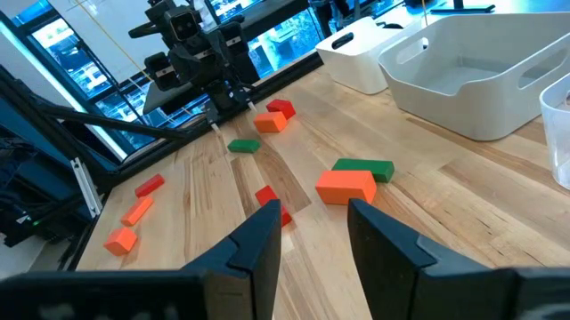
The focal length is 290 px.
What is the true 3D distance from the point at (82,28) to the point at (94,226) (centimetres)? around 333.0 cm
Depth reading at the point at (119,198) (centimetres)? around 66.9 cm
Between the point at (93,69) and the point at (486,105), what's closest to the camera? the point at (486,105)
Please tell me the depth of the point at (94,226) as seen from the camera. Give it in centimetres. around 61.0 cm
